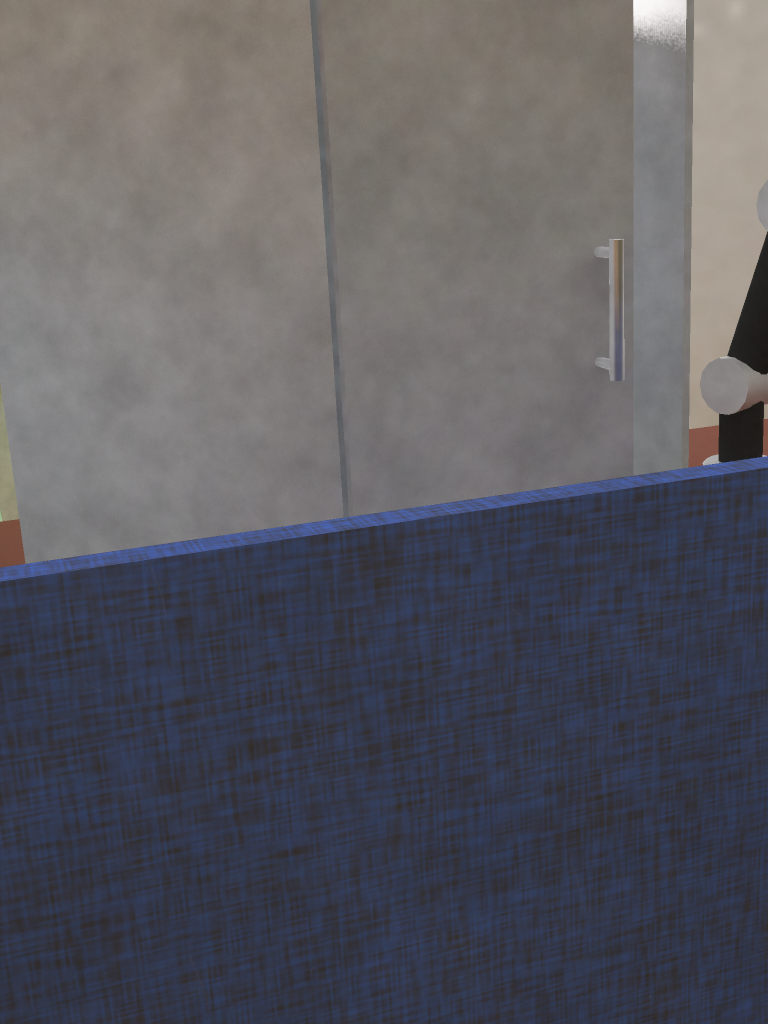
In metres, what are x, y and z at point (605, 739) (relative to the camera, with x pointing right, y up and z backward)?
(0.110, -0.113, -0.604)

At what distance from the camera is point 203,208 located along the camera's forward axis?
0.894m

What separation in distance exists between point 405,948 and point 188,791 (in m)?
0.144

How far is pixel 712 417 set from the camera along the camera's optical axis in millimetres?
4747

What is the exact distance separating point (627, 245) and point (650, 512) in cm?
40.5

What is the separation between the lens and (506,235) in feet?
2.948

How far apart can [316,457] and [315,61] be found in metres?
0.281

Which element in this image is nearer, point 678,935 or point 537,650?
point 537,650

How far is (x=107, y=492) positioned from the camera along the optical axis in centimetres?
98.8

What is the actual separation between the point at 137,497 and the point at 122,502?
15mm

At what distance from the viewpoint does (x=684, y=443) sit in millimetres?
1212

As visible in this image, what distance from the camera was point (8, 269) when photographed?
961 millimetres

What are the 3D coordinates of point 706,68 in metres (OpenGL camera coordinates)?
(1.175, 1.616, -4.442)

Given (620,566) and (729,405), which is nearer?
(620,566)

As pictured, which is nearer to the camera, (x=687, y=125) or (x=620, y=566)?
(x=620, y=566)

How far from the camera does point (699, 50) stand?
4446mm

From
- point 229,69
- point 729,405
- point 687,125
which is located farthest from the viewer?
point 729,405

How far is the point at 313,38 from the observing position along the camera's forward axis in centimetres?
83.7

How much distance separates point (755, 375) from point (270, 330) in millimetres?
683

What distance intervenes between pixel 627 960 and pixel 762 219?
2.950 feet

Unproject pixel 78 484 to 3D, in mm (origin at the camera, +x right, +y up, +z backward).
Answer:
(-249, 22, -995)

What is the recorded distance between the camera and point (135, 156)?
35.44 inches

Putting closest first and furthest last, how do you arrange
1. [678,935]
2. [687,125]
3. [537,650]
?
[537,650] → [678,935] → [687,125]
